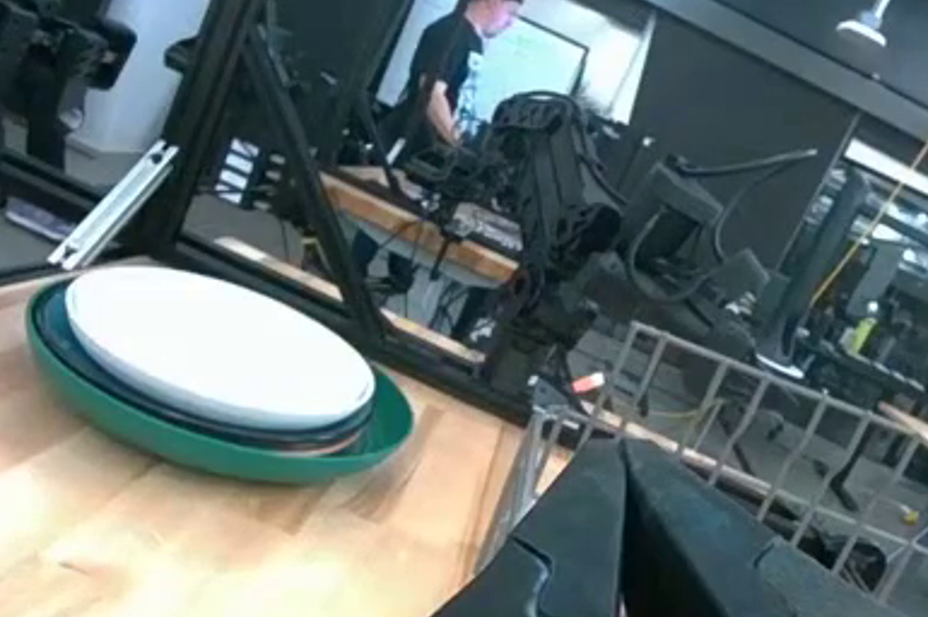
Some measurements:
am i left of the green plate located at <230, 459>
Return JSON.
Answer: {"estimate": false}
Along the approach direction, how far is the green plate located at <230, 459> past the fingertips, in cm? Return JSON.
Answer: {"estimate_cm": 28.5}
